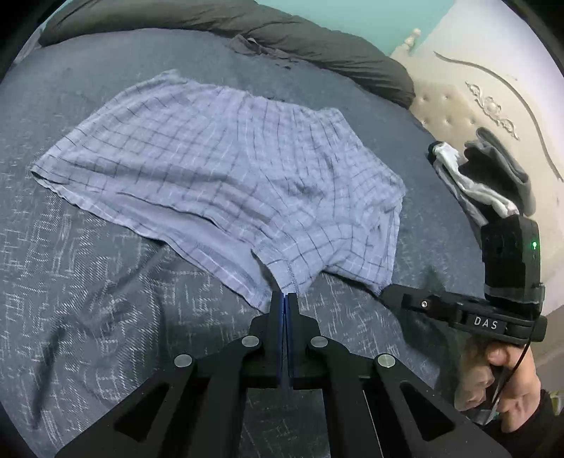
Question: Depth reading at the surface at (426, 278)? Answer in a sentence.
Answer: The depth is 23.9 cm.

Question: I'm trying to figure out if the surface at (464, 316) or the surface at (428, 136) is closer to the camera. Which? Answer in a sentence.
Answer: Pretty sure it's the surface at (464, 316).

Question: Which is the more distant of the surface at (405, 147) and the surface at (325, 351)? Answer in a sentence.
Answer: That's the surface at (405, 147).

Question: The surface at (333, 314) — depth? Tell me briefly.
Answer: Maybe 15.7 cm.

